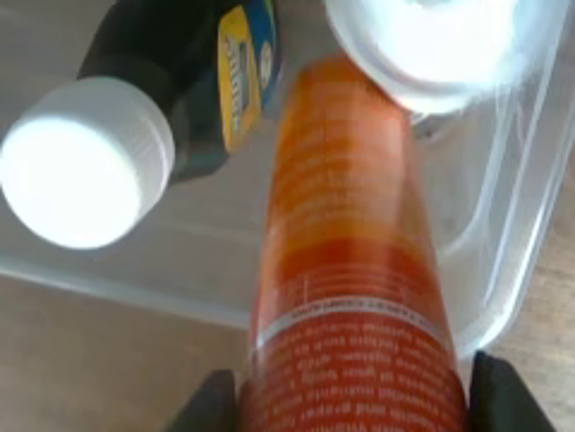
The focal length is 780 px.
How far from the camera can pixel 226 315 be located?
11.87 inches

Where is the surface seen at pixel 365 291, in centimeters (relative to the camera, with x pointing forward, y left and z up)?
(9.4, -0.9, -0.9)

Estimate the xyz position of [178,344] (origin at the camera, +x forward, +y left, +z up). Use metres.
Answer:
(0.312, 0.042, -0.049)

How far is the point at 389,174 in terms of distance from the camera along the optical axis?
116 millimetres

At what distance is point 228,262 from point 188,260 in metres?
0.015

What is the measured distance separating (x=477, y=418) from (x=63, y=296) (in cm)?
25.4

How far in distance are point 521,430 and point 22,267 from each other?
26.5 cm

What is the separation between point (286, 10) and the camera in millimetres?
243

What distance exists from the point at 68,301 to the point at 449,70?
227 millimetres

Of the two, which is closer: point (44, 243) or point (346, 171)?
point (346, 171)

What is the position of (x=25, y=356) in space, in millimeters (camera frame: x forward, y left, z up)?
(330, 107, -56)

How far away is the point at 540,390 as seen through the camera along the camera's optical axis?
286 mm

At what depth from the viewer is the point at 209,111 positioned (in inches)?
7.28

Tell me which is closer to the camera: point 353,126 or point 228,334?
point 353,126

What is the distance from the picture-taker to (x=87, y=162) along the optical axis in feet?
0.490

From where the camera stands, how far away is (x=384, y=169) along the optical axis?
0.380 feet

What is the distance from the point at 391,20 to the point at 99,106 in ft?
0.203

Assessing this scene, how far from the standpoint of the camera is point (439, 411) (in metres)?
0.084

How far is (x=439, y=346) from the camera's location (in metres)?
0.093

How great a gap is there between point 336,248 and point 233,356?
21.6cm
